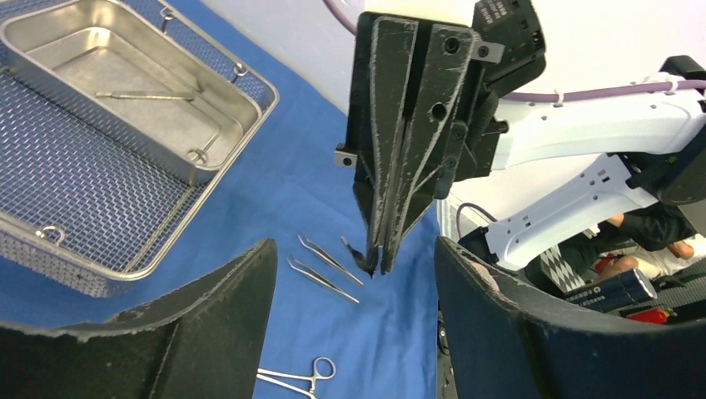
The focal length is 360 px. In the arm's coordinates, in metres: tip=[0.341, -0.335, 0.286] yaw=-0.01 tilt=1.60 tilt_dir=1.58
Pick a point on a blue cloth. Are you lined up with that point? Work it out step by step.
Blue cloth: at (283, 195)
Where the gripper would land if lowered straight down: (180, 387)
Offset right in the image: about 0.061 m
Offset up in the image: about 0.259 m
Image right, in the arm's axes = (cos(yaw), sin(yaw)) = (cos(-0.01), sin(-0.01)) = (1.000, -0.010)
Image up, in the arm's axes = (-sin(yaw), cos(yaw)) = (0.010, 1.000)
Move = offset right * image right + offset up * image up = 0.061 * (1.000, -0.010) + 0.259 * (0.010, 1.000) = (0.064, 0.258) m
Goal = tip + move = (0.341, -0.335) + (0.064, 0.258) = (0.405, -0.077) m
Distance to move = sqrt(0.064^2 + 0.258^2) = 0.266 m
Lined up (within 0.02 m)? 0.266 >= 0.02, so no
